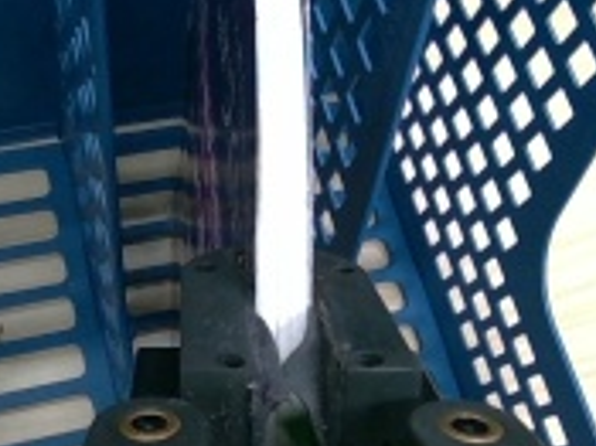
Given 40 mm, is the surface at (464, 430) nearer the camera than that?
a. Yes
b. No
b
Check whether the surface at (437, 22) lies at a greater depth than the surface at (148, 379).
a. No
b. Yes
b
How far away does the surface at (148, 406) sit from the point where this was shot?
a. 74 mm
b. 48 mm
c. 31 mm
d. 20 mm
a
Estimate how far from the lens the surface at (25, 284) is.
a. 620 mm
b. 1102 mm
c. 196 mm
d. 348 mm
d
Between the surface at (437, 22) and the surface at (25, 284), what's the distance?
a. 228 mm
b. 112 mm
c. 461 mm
a
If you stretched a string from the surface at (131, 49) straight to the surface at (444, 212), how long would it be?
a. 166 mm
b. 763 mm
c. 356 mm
a
